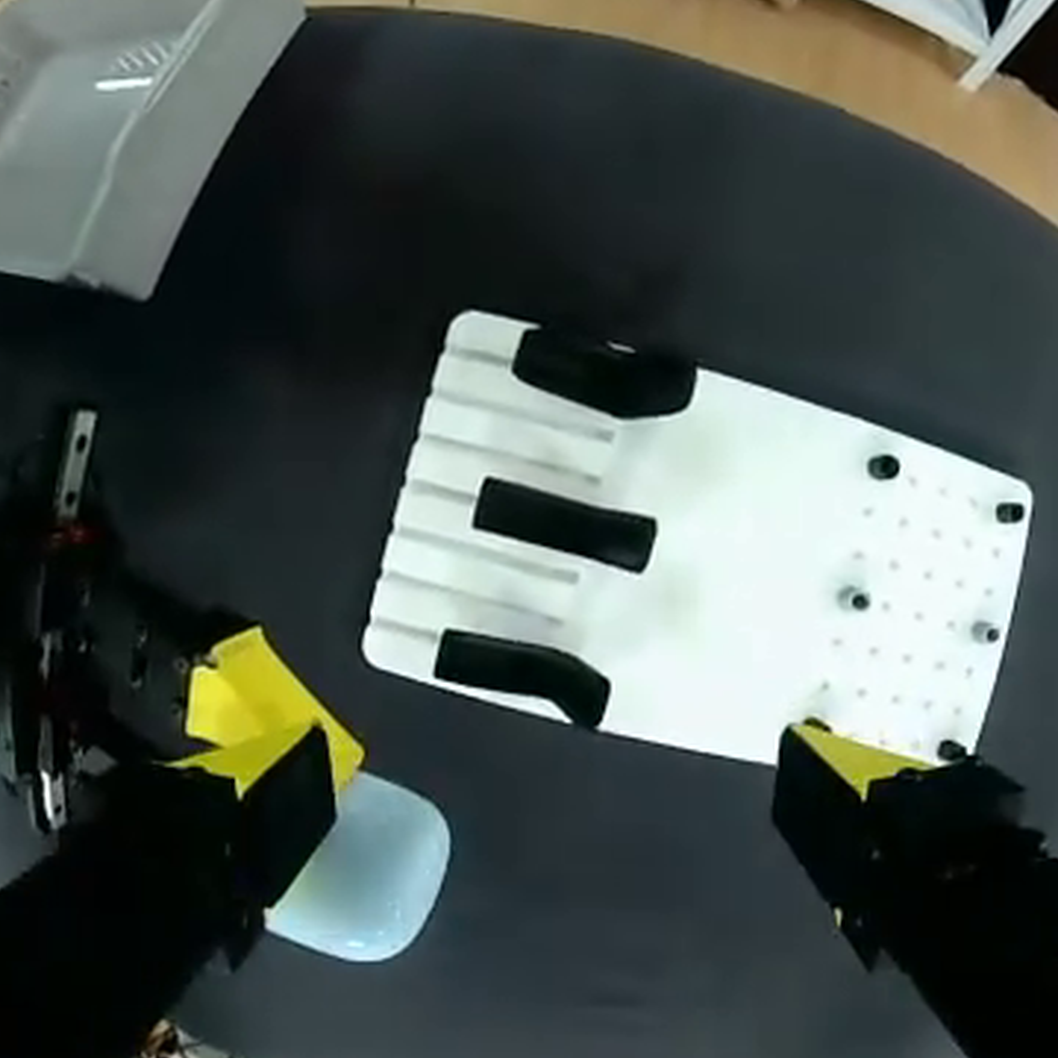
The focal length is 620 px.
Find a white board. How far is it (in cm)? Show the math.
Position in the image: (724, 642)
Opposite edges: (658, 740), (751, 385)
Apparent size = sqrt((751 - 658)**2 + (740 - 385)**2) = 367 px
Real size ~ 15.7 cm
Distance = focal length * real size / apparent size = 620 * 15.7 / 367 = 26.5 cm
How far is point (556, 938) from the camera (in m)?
0.25
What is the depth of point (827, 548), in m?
0.26
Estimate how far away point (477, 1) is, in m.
1.07
